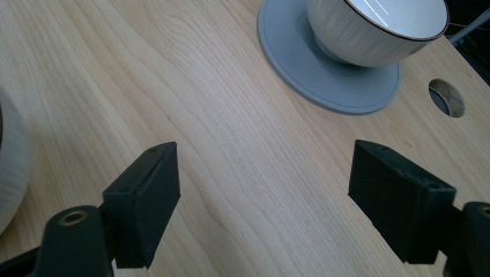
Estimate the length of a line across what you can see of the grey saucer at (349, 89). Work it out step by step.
Actual size ≈ 14.7 cm
Opposite edges: (258, 17), (385, 104)
Size in pixels = √((385 - 258)² + (104 - 17)²) = 154 px
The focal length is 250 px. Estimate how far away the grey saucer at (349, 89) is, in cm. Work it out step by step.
Depth = focal length × actual size / size in pixels = 250 × 14.7 / 154 = 23.9 cm
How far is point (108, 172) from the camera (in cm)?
15.2
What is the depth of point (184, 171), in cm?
16.6
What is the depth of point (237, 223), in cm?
16.3
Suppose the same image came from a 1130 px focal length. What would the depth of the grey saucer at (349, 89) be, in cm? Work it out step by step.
Depth = focal length × actual size / size in pixels = 1130 × 14.7 / 154 = 107.9 cm
